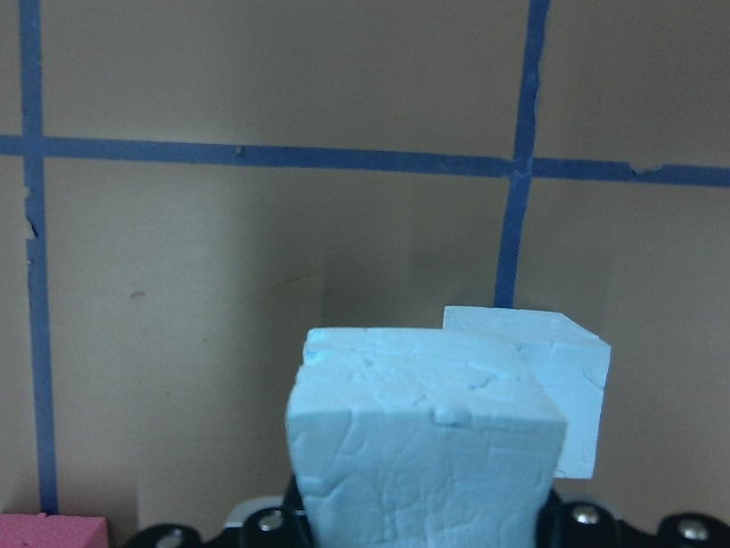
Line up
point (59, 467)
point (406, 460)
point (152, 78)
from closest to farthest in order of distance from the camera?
1. point (406, 460)
2. point (152, 78)
3. point (59, 467)

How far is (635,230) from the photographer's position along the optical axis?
0.884 feet

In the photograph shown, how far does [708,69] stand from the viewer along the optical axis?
0.256m

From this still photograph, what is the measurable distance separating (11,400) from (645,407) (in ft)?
1.118

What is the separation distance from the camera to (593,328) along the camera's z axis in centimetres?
27.8

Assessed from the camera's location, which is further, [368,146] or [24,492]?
[24,492]

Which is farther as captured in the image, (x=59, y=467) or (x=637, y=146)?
(x=59, y=467)

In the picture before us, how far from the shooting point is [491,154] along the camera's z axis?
0.262m

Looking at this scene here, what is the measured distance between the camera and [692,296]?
0.906ft

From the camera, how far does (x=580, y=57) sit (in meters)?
0.255

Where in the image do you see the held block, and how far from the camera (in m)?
(422, 446), 0.116 m

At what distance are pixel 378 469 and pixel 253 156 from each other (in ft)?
0.611

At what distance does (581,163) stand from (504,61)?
63 millimetres

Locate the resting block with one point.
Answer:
[568,388]

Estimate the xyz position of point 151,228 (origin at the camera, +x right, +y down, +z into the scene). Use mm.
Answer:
(-109, -24, 267)

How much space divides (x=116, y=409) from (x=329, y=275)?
0.445 feet

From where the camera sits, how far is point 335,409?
115 mm

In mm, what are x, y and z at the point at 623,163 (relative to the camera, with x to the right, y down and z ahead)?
(127, -56, 264)

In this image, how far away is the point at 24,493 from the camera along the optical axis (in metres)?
0.292
